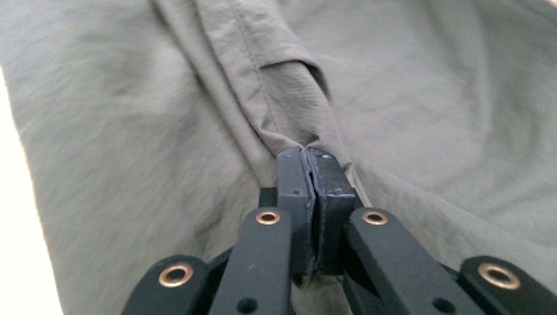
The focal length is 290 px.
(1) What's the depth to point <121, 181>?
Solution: It's roughly 12.0 cm from the lens.
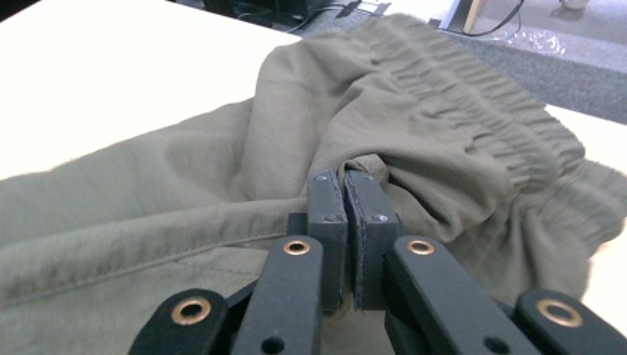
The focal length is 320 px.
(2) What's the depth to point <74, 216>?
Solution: It's roughly 19.1 cm from the lens.
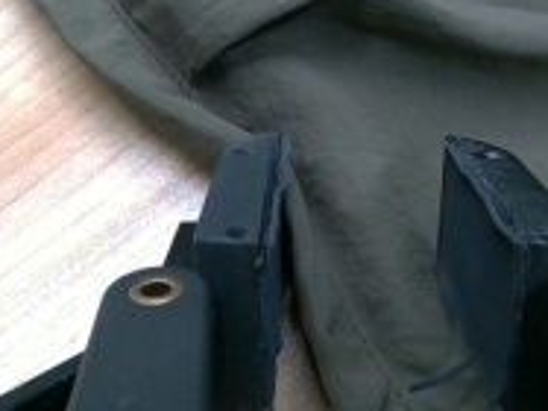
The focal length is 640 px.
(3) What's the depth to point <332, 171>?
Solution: It's roughly 10.3 cm from the lens.
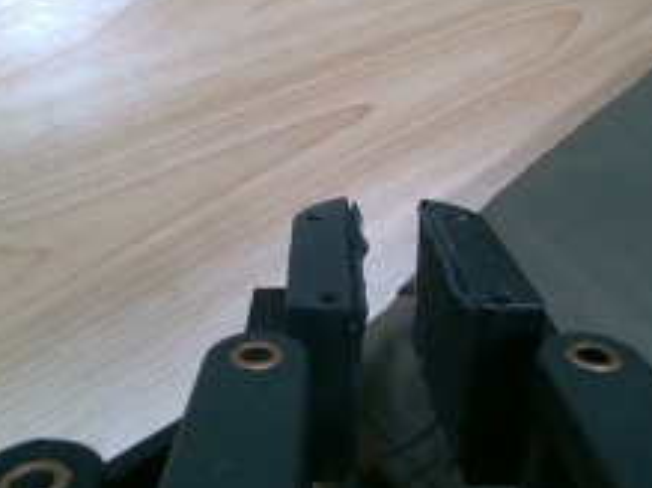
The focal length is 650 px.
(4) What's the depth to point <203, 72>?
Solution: It's roughly 17.6 cm from the lens.
